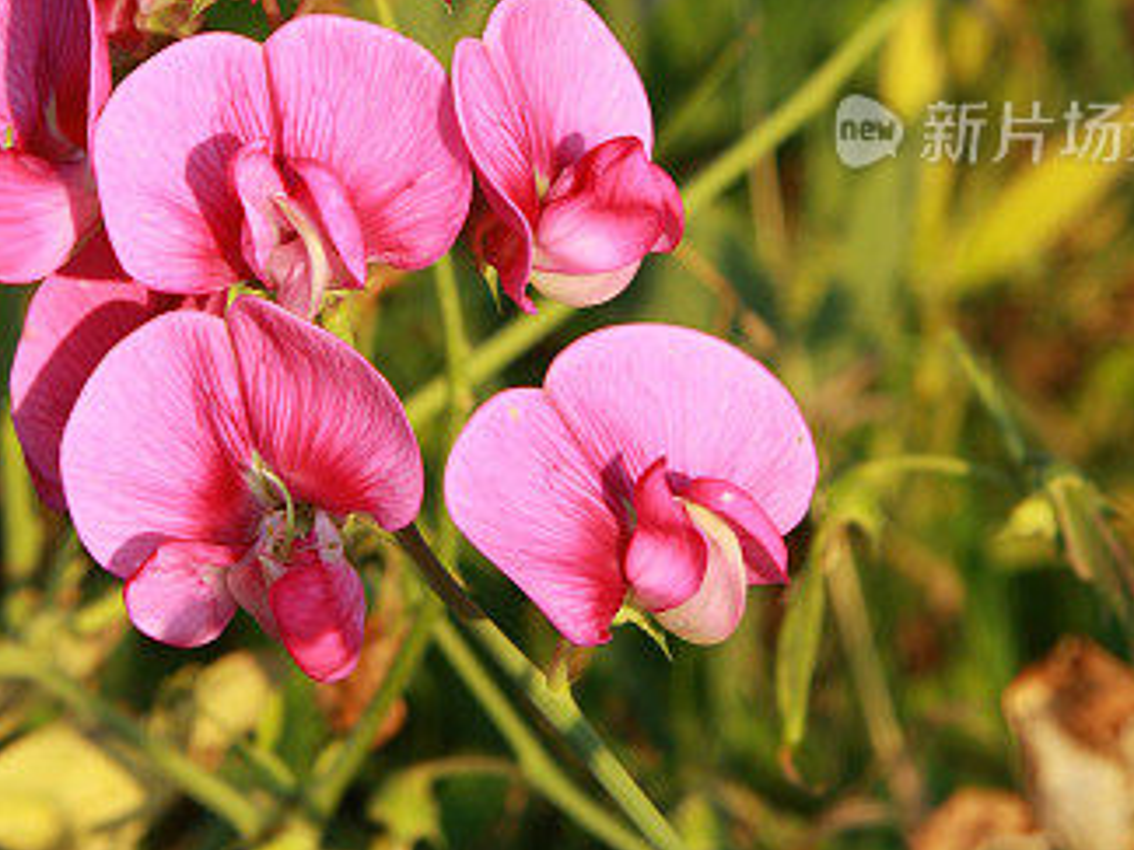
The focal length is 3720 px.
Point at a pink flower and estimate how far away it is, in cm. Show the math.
Location: (638, 480)
Endpoints: (449, 505), (813, 459)
Size in pixels = √((813 − 449)² + (505 − 459)²) = 367 px
Actual size ≈ 2.5 cm
Distance = focal length × actual size / size in pixels = 3720 × 2.5 / 367 = 25.3 cm
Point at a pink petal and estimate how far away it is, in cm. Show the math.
Location: (687, 414)
Endpoints: (558, 358), (813, 466)
Size in pixels = √((813 − 558)² + (466 − 358)²) = 277 px
Actual size ≈ 1.9 cm
Distance = focal length × actual size / size in pixels = 3720 × 1.9 / 277 = 25.5 cm
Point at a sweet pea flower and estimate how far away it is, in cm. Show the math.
Location: (239, 477)
Endpoints: (138, 334), (358, 652)
Size in pixels = √((358 − 138)² + (652 − 334)²) = 387 px
Actual size ≈ 2.6 cm
Distance = focal length × actual size / size in pixels = 3720 × 2.6 / 387 = 25.0 cm
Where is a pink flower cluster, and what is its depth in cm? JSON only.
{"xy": [330, 197], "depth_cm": 23.9}
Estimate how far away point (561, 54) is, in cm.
25.4
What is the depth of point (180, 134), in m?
0.245
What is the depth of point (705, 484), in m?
0.248
